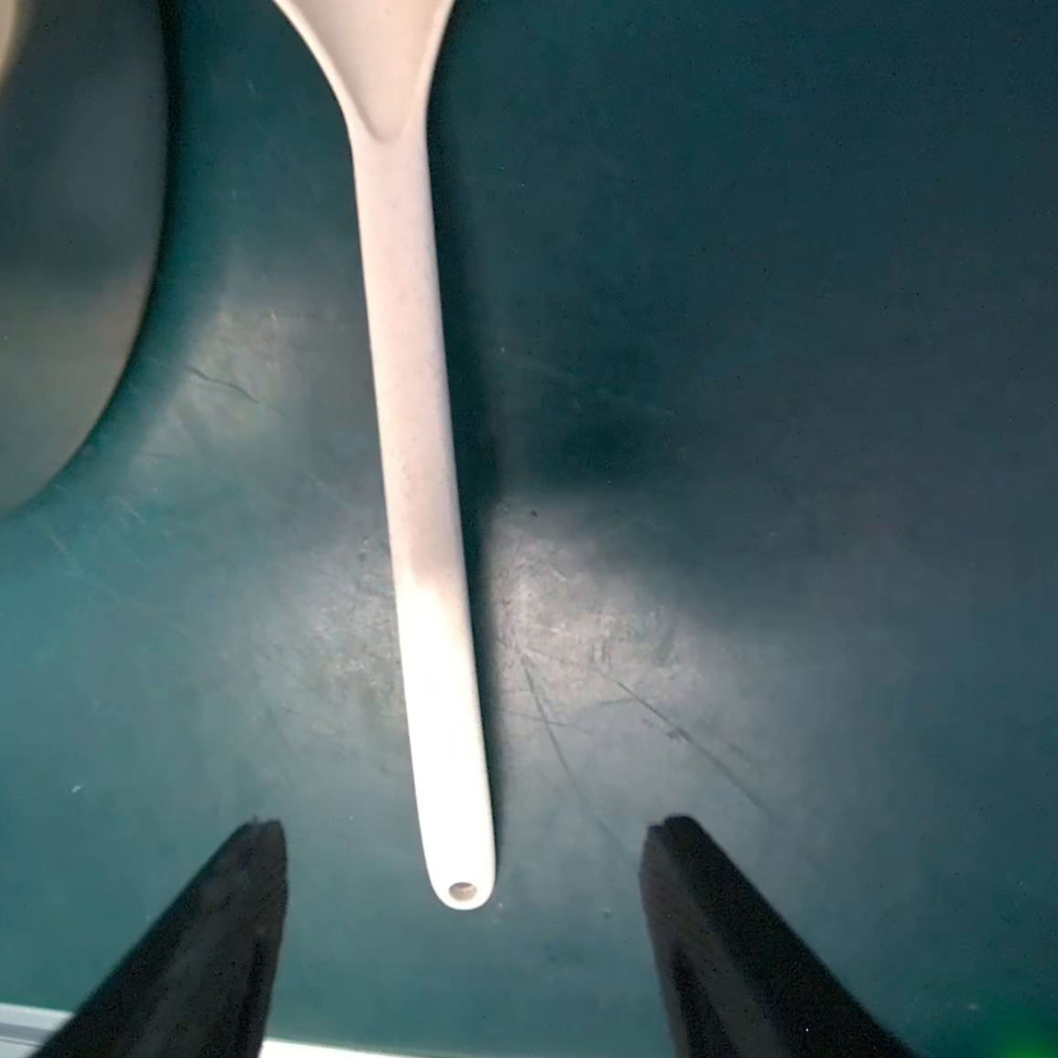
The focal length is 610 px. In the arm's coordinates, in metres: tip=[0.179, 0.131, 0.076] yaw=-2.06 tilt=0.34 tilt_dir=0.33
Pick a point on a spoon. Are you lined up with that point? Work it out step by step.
Spoon: at (412, 378)
Spot straight below the gripper: (523, 661)
Error right in the picture ~ -0.027 m
Error up in the picture ~ 0.068 m
Picture right, in the arm's axes = (cos(yaw), sin(yaw)) = (cos(-2.06), sin(-2.06)) = (-0.470, -0.883)
Picture up, in the arm's axes = (-sin(yaw), cos(yaw)) = (0.883, -0.470)
Move = error right * picture right + error up * picture up = -0.027 * (-0.470, -0.883) + 0.068 * (0.883, -0.470) = (0.073, -0.008) m
New position = tip + move = (0.179, 0.131) + (0.073, -0.008) = (0.252, 0.123) m
Distance to move = sqrt(0.073**2 + (-0.008)**2) = 0.073 m
Lined up (within 0.02 m)? 0.073 >= 0.02, so no
